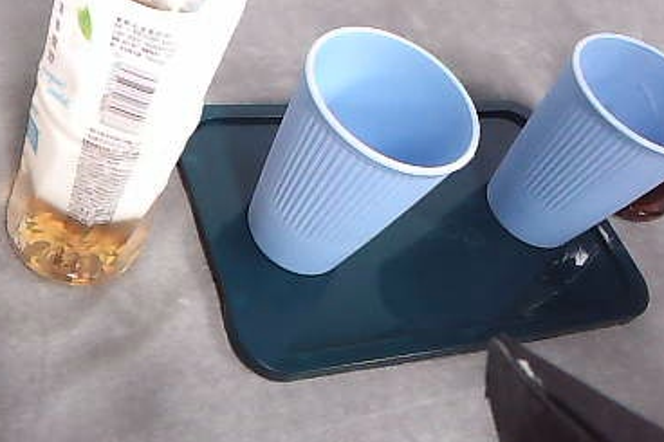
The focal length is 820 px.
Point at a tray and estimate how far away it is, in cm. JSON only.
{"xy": [441, 282], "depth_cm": 44.1}
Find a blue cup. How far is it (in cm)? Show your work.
Location: (378, 125)
Edge pixels: (324, 270), (414, 44)
Apparent size = √((414 − 324)² + (270 − 44)²) = 243 px
Actual size ≈ 11.8 cm
Distance from the camera = focal length × actual size / apparent size = 820 × 11.8 / 243 = 39.8 cm
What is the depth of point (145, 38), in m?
0.256
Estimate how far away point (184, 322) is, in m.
0.382
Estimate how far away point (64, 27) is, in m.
0.271
